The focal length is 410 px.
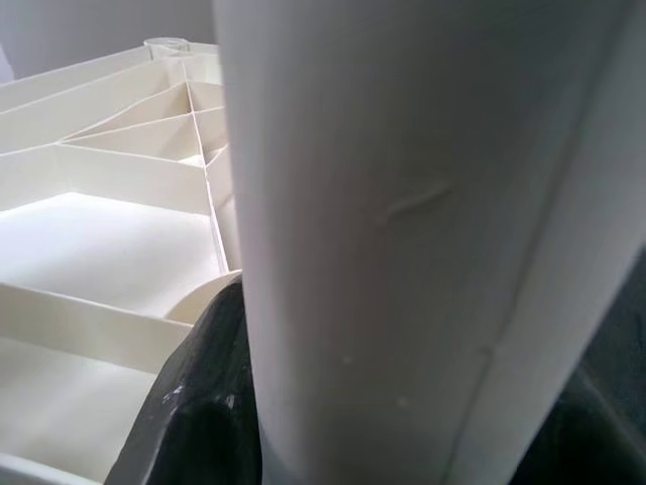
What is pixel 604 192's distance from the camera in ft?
0.15

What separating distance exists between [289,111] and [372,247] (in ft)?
0.06

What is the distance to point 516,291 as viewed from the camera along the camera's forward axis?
0.05 metres

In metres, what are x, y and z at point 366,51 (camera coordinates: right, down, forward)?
(0.004, -0.019, 0.041)

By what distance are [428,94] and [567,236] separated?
0.03 m

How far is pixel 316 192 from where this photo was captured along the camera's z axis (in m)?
0.05

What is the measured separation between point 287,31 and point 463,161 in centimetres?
2.3

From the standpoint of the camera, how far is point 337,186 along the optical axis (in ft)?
0.15

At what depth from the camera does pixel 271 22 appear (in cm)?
4.2

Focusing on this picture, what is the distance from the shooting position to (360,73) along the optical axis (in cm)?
4.2

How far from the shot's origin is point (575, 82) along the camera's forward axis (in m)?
0.04

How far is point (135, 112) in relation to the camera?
309mm

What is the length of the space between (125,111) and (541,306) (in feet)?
1.07

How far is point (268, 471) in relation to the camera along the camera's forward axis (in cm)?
6.2

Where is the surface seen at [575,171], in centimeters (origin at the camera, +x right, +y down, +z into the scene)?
(2.8, -0.7, 4.5)

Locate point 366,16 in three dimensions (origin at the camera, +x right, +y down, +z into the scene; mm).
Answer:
(4, -21, 39)

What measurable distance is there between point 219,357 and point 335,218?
0.03 metres

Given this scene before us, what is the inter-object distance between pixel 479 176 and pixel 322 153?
0.057 ft
